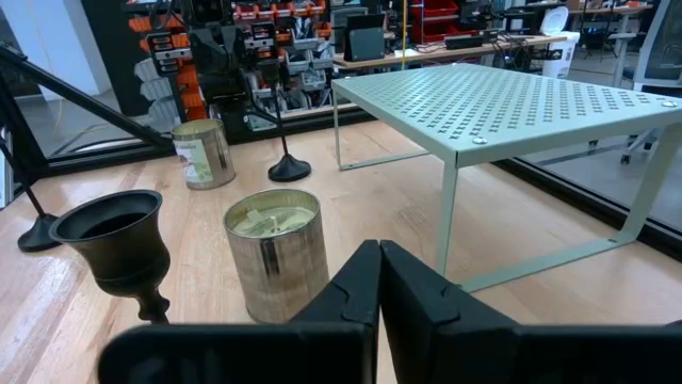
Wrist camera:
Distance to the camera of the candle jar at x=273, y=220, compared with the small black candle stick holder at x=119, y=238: farther.
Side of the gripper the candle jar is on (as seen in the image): left
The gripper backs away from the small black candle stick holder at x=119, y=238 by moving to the right.
